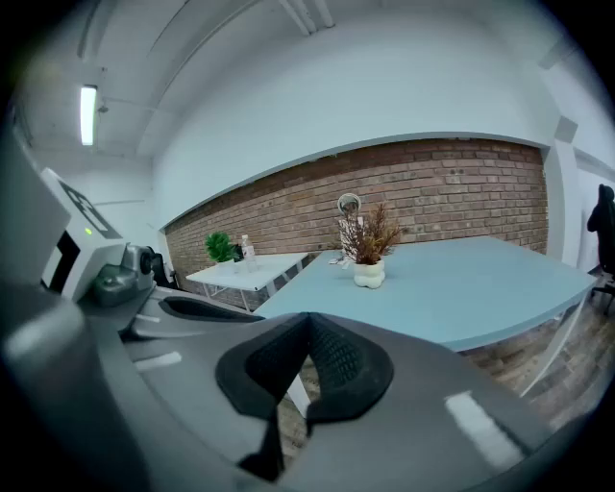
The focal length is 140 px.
1. Find the real distance, not the image one, between the point at (377, 259) and the point at (227, 324). Answer in a sentence.
Measured in 3D, the distance from the point at (377, 259) to the point at (227, 324) is 42.2 cm.
2. Find the real distance, not the image one, between the point at (356, 209) and the point at (352, 208). Answer in a sentence.
Measured in 3D, the distance from the point at (356, 209) to the point at (352, 208) is 2.9 cm.
3. Find the real distance, not the image one, between the point at (381, 213) and the point at (224, 326). Answer in a sentence.
Measured in 3D, the distance from the point at (381, 213) to the point at (224, 326) is 40.6 cm.
4. Along the viewing direction, how far away is the point at (356, 209)? Tell me briefly.
The depth of the point at (356, 209) is 79.3 cm.
5. Is the point at (227, 324) or the point at (377, 259) the nearer one? Answer in a sentence.
When the point at (227, 324) and the point at (377, 259) are compared by distance to the camera, the closer is the point at (227, 324).
6. Would you say the point at (352, 208) or the point at (384, 236) is farther from the camera? Answer in a sentence.
Depth comparison of the point at (352, 208) and the point at (384, 236): the farther is the point at (352, 208).
